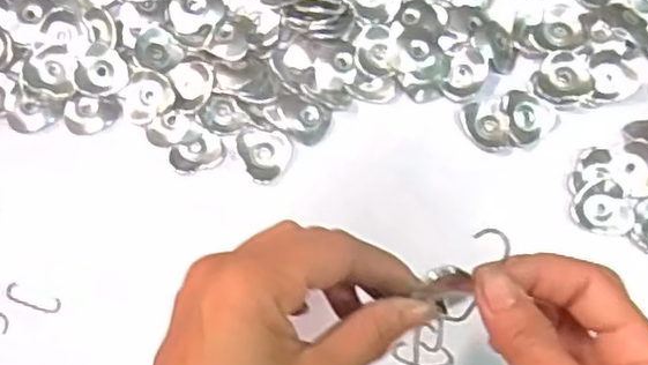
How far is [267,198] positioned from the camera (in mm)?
465

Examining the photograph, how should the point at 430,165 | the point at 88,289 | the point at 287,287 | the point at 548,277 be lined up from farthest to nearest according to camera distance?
the point at 430,165, the point at 88,289, the point at 548,277, the point at 287,287

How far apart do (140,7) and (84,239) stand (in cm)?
16.4

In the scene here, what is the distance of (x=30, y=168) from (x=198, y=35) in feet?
0.464

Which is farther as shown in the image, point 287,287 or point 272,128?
point 272,128

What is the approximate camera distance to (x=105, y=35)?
47.9 cm

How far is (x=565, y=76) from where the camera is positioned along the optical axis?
0.501m

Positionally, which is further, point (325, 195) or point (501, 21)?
point (501, 21)

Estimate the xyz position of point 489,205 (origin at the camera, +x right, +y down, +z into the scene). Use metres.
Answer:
(0.105, 0.014, 0.482)

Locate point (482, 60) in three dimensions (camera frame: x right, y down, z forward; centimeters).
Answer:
(10.4, -8.1, 49.1)

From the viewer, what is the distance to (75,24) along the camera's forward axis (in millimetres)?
471

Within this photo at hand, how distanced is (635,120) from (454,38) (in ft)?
0.431

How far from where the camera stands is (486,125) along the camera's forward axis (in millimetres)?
493

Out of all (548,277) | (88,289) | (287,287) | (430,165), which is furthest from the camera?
(430,165)

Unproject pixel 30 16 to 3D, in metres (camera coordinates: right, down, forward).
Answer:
(-0.197, -0.111, 0.472)

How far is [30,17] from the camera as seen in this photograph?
472mm

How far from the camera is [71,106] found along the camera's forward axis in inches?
18.40

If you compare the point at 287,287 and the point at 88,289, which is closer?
the point at 287,287

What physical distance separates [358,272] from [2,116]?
30.8 cm

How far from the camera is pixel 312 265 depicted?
25.3 cm

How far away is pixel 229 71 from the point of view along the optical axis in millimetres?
475

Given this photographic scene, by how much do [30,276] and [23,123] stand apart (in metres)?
0.102

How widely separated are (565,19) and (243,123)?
23.3 cm
